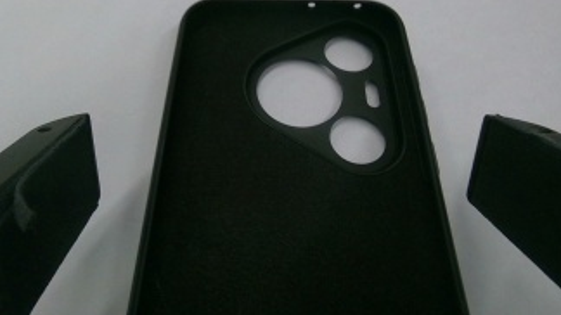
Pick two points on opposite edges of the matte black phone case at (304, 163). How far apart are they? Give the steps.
True size ≈ 8.2 cm
Edges: (156, 163), (435, 163)
Size in pixels = 435 - 156 = 279 px
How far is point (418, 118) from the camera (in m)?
0.118
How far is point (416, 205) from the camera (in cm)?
10.6
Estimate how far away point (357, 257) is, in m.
0.099
